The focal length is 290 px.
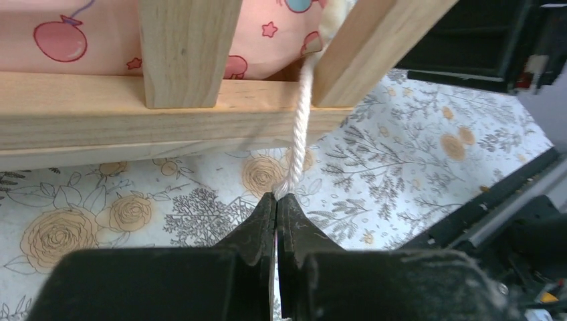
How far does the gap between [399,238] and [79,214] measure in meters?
0.265

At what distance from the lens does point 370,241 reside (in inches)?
10.32

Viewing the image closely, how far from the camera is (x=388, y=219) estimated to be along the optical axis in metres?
0.279

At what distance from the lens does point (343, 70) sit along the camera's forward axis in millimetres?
114

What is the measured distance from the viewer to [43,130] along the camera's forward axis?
99 millimetres

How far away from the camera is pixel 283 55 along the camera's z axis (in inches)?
4.92

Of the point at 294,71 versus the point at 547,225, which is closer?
the point at 294,71

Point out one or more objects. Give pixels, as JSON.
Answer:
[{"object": "white cord", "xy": [299, 126]}]

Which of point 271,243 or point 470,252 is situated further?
point 470,252

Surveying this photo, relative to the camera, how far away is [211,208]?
223 millimetres

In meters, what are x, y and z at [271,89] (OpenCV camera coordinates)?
(-0.006, -0.034, 0.131)

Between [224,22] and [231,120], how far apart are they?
0.047 metres

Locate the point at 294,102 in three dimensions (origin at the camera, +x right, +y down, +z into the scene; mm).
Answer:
(4, -28, 133)

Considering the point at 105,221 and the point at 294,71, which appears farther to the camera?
the point at 105,221

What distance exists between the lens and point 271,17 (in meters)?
0.112

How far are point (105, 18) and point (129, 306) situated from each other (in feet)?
0.311

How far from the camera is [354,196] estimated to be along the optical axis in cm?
27.7

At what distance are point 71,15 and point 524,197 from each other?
48.3cm
